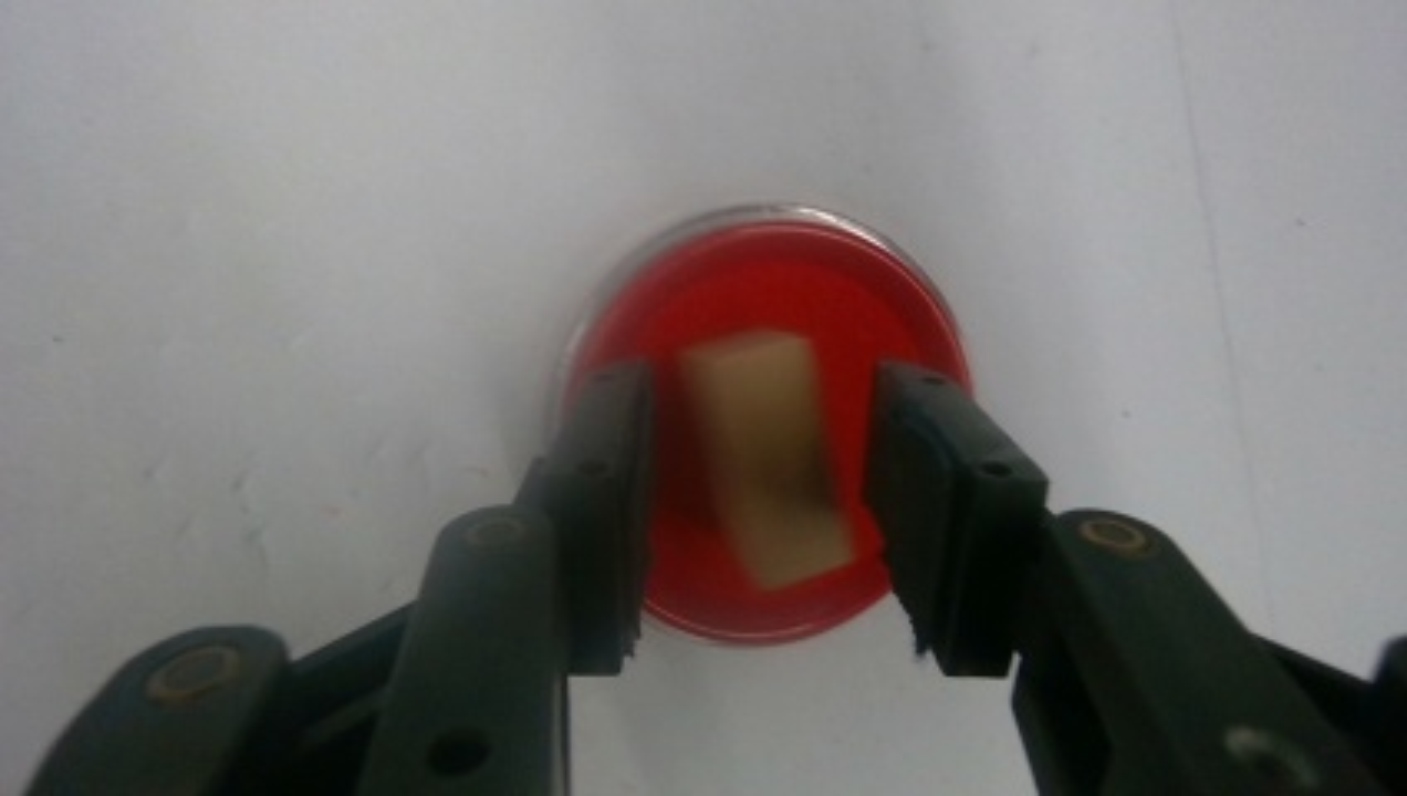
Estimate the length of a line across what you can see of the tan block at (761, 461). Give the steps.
Physical size ≈ 1.7 cm
Edges: (709, 474), (825, 446)
Size in pixels = √((825 − 709)² + (474 − 446)²) = 119 px
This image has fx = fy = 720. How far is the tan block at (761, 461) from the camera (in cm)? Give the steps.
Distance = focal length × physical size / size in pixels = 720 × 1.7 / 119 = 10.3 cm
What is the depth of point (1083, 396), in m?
0.159
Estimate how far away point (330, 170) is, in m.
0.116
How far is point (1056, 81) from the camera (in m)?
0.143
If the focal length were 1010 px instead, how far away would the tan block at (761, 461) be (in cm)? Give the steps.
Distance = focal length × physical size / size in pixels = 1010 × 1.7 / 119 = 14.4 cm
